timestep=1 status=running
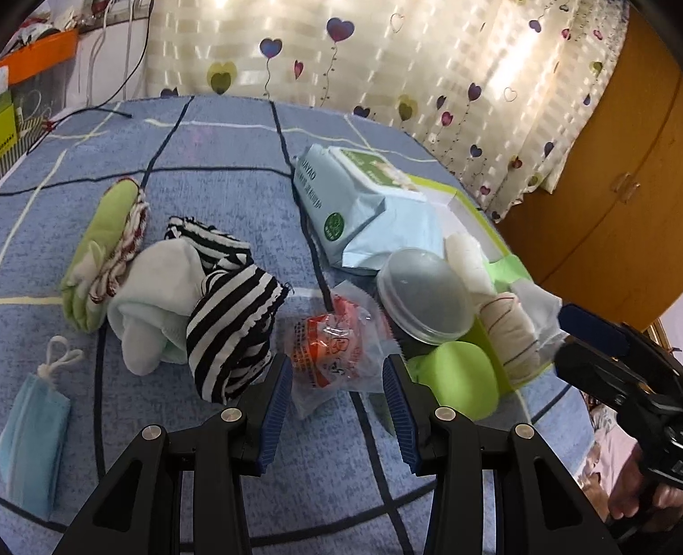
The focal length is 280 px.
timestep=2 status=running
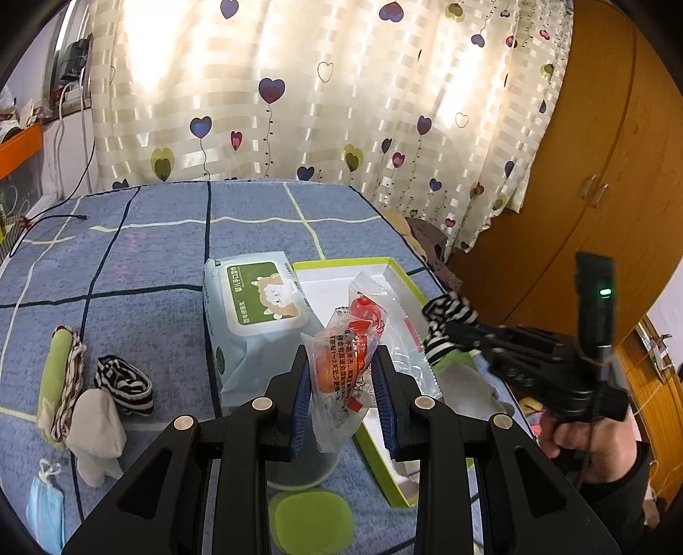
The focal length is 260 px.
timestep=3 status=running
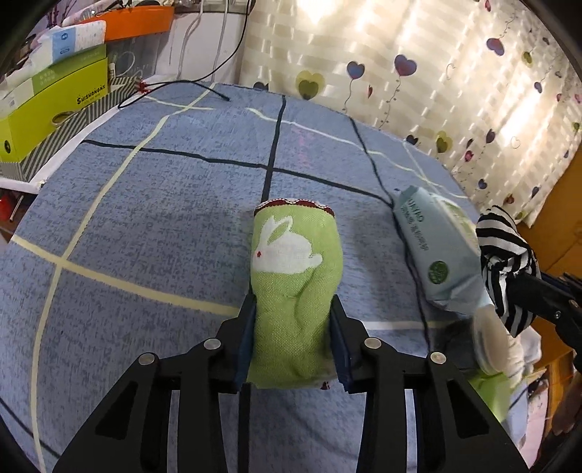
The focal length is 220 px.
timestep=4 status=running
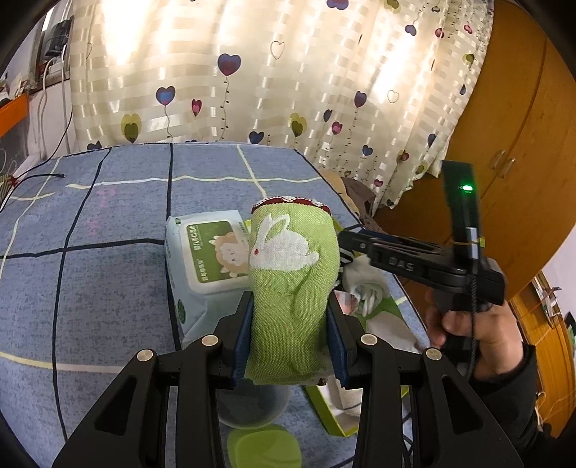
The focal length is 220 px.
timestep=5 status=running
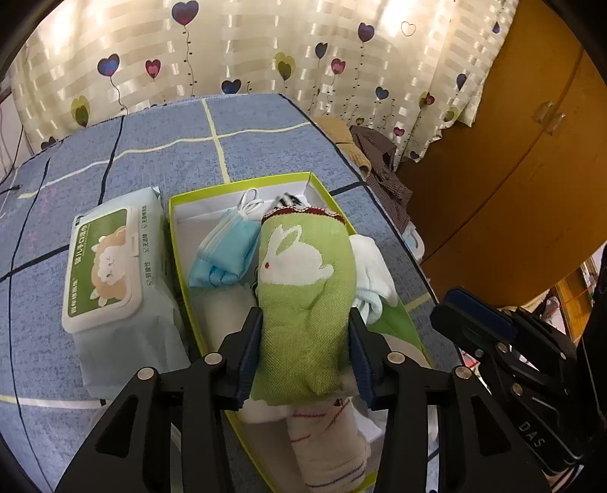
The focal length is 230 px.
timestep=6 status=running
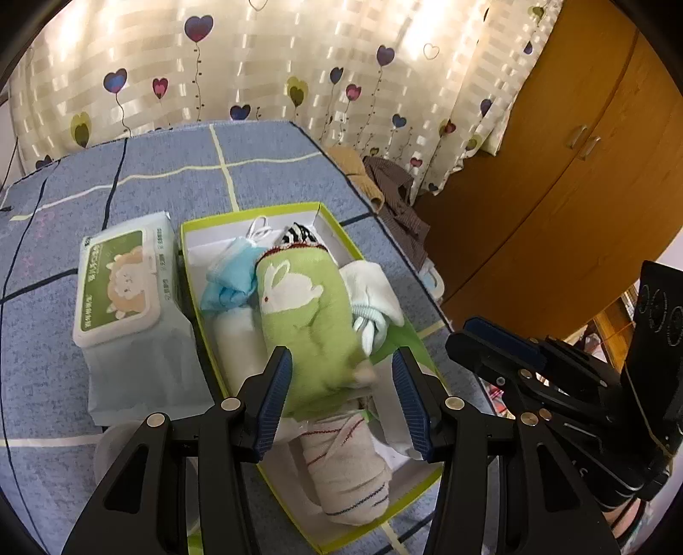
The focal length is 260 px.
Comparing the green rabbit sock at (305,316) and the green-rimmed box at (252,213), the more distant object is the green-rimmed box.
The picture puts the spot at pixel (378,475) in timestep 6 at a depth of 12.8 centimeters.
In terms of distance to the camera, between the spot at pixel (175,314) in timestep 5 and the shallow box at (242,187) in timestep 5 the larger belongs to the shallow box at (242,187) in timestep 5.
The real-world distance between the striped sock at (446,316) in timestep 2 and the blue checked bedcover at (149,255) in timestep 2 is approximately 37.0 centimeters.
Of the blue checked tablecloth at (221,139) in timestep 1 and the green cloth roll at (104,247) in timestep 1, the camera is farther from the blue checked tablecloth.
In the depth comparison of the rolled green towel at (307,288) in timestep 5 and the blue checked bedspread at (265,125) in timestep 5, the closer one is the rolled green towel.
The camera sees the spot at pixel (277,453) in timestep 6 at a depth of 15.2 centimeters.
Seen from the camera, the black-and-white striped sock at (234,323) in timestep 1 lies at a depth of 11.9 centimeters.
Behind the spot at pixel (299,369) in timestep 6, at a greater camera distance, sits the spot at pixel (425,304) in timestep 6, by 14.5 centimeters.
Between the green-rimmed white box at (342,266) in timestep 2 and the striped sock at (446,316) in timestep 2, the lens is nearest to the striped sock.
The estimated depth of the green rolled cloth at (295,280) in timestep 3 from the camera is 11.3 centimeters.
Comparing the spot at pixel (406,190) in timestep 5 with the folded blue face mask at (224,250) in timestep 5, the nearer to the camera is the folded blue face mask at (224,250) in timestep 5.
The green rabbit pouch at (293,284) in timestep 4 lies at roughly 11.1 centimeters from the camera.
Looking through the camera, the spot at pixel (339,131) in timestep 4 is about 69.8 centimeters away.
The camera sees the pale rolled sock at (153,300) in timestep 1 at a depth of 11.3 centimeters.
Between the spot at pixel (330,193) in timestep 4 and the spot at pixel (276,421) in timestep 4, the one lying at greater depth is the spot at pixel (330,193) in timestep 4.
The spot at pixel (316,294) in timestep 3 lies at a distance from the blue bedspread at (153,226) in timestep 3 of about 13.8 centimeters.
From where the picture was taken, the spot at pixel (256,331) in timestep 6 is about 17.1 centimeters away.
